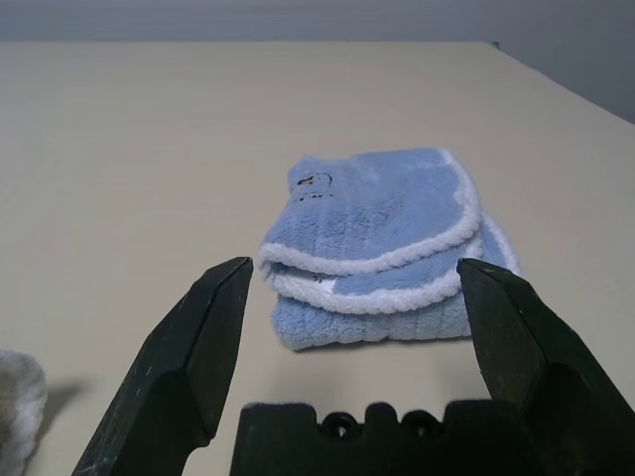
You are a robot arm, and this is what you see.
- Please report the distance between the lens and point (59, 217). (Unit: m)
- Approximately 0.288 meters.
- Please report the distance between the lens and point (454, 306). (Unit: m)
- Approximately 0.171 meters.
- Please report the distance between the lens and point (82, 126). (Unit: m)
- Approximately 0.454 meters.
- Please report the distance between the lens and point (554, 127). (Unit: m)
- Approximately 0.449 meters.
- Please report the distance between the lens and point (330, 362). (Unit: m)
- Approximately 0.182 meters.
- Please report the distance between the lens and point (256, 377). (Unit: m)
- Approximately 0.176 meters.
